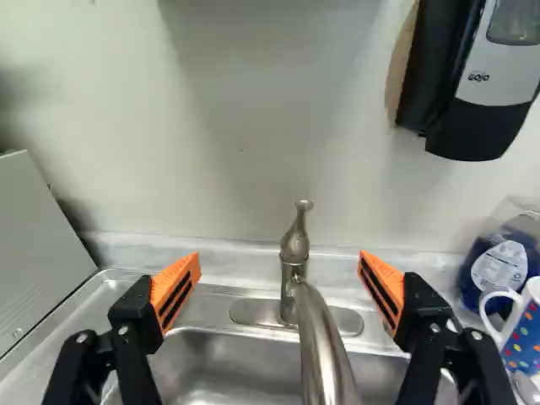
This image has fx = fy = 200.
| pixel x=84, y=14 z-depth | 28.4 centimetres |
| foreground pick, the faucet at pixel x=295, y=245 vs the soap dispenser at pixel x=479, y=80 | the soap dispenser |
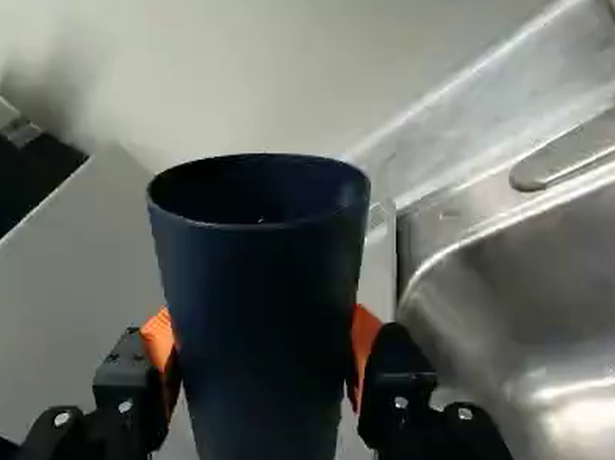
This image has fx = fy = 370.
| the steel sink at pixel x=598, y=277 z-depth | 37.6 centimetres |
| foreground pick, pixel x=41, y=183 vs the microwave at pixel x=21, y=307 | the microwave at pixel x=21, y=307 |
